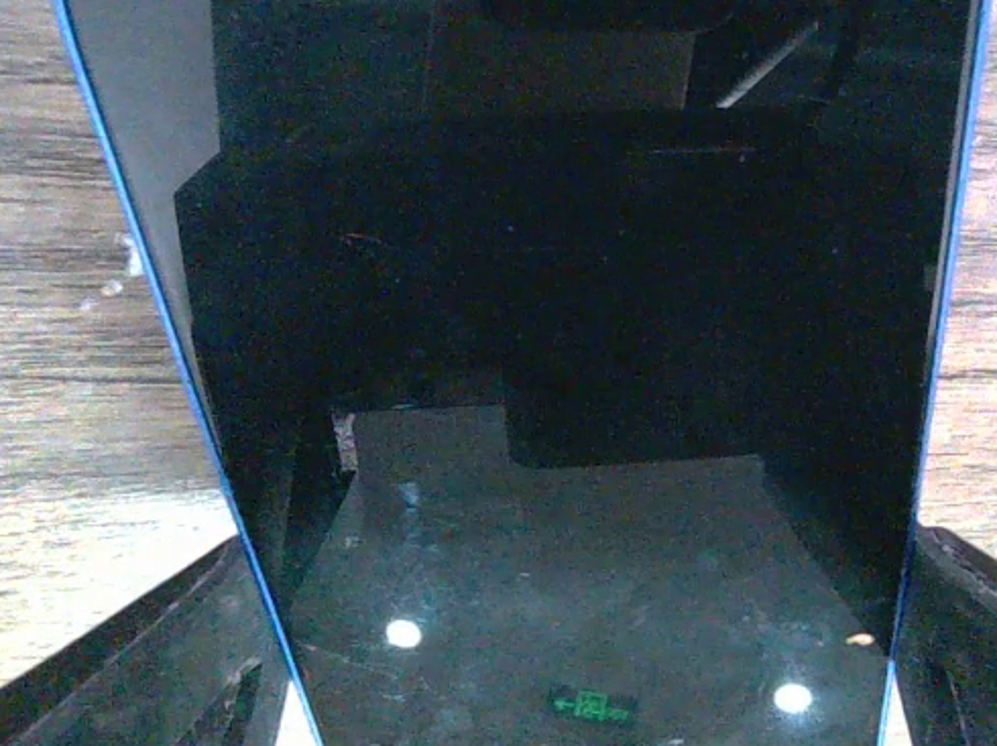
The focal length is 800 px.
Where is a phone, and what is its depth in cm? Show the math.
Pixel: (534, 122)
Endpoints: (151, 280), (949, 280)
Span in pixels = 949 - 151 = 798 px
True span: about 7.0 cm
Depth = focal length * true span / span in pixels = 800 * 7.0 / 798 = 7.0 cm
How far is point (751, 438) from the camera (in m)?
0.078
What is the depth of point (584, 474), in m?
0.079
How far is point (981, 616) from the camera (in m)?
0.072
